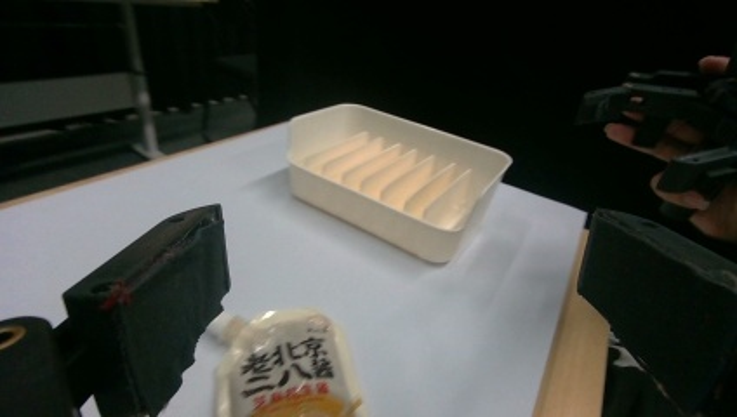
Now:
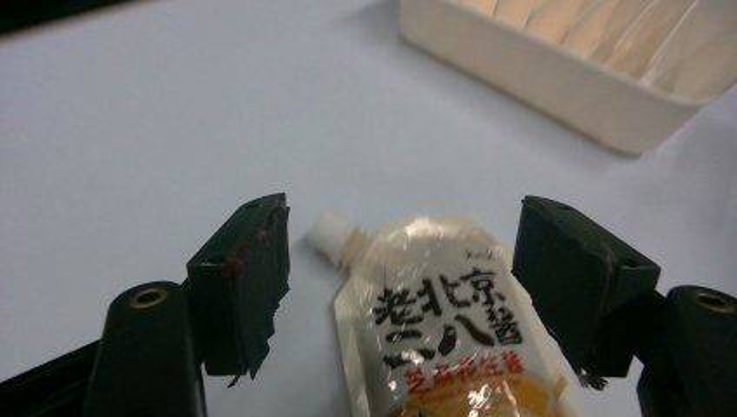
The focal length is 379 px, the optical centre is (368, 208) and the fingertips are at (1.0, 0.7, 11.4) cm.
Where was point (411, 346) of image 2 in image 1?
[260, 384]
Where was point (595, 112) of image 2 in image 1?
[408, 238]
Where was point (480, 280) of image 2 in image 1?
[312, 343]
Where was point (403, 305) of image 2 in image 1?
[262, 362]
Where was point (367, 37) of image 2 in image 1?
[269, 196]
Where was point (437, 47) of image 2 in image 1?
[314, 201]
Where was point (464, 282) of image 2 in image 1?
[301, 345]
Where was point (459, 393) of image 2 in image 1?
[284, 406]
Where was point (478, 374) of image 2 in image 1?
[298, 395]
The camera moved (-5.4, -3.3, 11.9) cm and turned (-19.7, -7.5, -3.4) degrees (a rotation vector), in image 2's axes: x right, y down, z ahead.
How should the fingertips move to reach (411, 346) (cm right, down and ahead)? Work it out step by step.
Match in image 1: (260, 384)
Lens distortion: small
Corrected for the turn = (260, 384) rotated by (19.7, 7.5, 3.4) degrees = (314, 235)
Parallax in y = 235 - 346 = -111 px
Pixels from centre = 235 - 208 = 27 px
Depth = (focal length · move down - pixels from centre · move ahead) / parallax = (379 · (-3.3) - 27 · 11.9) / (-111) = (-1250.7 - 321.3) / (-111) = -1572 / (-111) = 14.2 cm
Right of the camera = (x - centre x) · depth / focal length = (411 - 368) · 14.2 / 379 = 1.6 cm
Down from the camera = (y - centre y) · depth / focal length = (346 - 208) · 14.2 / 379 = 5.2 cm
From the fingertips = (right, down, depth) - fingertips = (1.6, 5.2, 14.2) - (1.0, 0.7, 11.4) = (0.6, 4.5, 2.8) cm
Between the fingers? no
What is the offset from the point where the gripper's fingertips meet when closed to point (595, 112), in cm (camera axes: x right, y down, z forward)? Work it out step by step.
Match in image 1: (408, 238)
Lens distortion: small
Corrected for the turn = (408, 238) rotated by (19.7, 7.5, 3.4) degrees = (464, 108)
Parallax in x = 464 - 595 = -131 px
Pixels from centre = 464 - 368 = 96 px
Depth = (focal length · move right - pixels from centre · move ahead) / parallax = (379 · (-5.4) - 96 · 11.9) / (-131) = (-2046.6 - 1142.4) / (-131) = -3189 / (-131) = 24.3 cm
Right of the camera ≈ 14.7 cm
Down from the camera ≈ -6.3 cm
From the fingertips = (right, down, depth) - fingertips = (14.7, -6.3, 24.3) - (1.0, 0.7, 11.4) = (13.7, -7.0, 12.9) cm
Between the fingers? no
